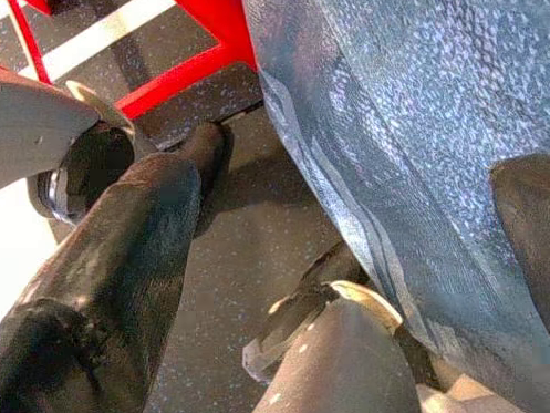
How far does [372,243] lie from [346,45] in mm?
148

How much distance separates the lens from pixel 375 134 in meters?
0.200

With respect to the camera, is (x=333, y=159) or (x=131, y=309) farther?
(x=333, y=159)

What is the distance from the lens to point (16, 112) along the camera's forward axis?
264 millimetres

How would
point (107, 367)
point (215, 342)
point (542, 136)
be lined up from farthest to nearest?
1. point (215, 342)
2. point (542, 136)
3. point (107, 367)

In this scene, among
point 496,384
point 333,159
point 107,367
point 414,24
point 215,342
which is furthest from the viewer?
point 215,342

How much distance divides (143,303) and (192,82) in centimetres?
57.6

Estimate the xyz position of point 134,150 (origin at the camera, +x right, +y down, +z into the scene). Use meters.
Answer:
(-0.125, -0.050, 0.395)

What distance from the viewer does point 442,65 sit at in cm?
13.3

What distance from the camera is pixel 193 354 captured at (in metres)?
0.748

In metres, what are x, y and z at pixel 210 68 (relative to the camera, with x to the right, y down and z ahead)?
(-0.087, -0.188, 0.596)

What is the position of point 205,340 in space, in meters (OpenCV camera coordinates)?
(-0.114, 0.217, 0.742)

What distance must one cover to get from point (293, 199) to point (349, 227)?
1.244ft

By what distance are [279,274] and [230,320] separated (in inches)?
4.40

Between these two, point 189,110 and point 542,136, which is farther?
point 189,110

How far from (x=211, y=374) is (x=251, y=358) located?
0.461 m

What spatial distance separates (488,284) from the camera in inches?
6.92

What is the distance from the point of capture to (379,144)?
20.3cm

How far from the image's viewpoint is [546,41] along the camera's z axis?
95 millimetres

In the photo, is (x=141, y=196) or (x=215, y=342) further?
(x=215, y=342)

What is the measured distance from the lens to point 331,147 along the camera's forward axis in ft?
0.883

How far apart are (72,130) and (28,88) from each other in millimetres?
51

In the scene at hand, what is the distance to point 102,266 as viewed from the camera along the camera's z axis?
62mm
